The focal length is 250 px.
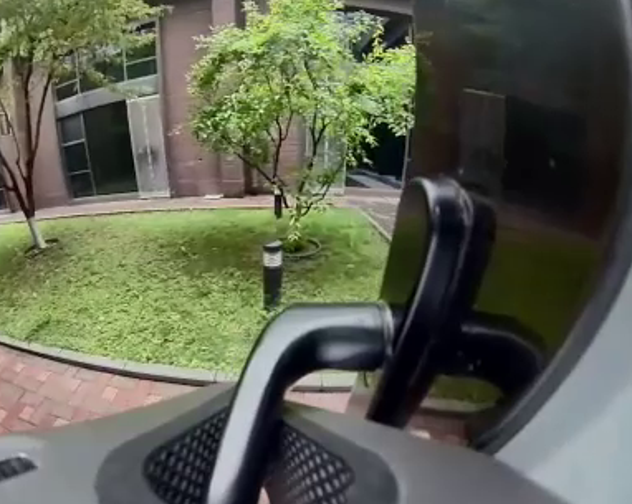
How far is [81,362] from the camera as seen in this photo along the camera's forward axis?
1.047 metres

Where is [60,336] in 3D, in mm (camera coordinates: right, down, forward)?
(-1881, 648, 1178)

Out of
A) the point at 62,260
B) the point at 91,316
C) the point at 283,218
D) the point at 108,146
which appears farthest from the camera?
the point at 108,146

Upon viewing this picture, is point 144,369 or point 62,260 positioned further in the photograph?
point 62,260

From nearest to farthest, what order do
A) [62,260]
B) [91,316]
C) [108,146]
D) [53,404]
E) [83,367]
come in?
1. [53,404]
2. [83,367]
3. [91,316]
4. [62,260]
5. [108,146]

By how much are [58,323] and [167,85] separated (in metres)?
5.613

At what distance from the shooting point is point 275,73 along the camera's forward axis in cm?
166.2

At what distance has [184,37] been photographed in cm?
398.5

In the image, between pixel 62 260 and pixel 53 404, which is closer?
pixel 53 404

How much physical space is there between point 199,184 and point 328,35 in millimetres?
4894

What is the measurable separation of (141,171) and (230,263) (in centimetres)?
494.5

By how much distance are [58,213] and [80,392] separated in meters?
6.187

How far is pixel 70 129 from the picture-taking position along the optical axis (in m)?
4.239

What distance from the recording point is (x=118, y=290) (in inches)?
71.26

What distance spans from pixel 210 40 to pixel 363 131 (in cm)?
174.5

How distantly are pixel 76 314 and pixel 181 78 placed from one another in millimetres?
5494

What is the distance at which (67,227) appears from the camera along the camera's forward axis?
3221 mm

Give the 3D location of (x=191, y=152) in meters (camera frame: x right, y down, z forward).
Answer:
(-2.853, -2.412, 5.132)

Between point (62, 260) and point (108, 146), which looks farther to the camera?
point (108, 146)

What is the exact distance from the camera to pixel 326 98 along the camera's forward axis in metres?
1.813

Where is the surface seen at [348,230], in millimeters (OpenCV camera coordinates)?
(467, -309, 3634)

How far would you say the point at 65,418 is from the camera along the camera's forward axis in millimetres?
727

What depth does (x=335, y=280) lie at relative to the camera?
7.638ft
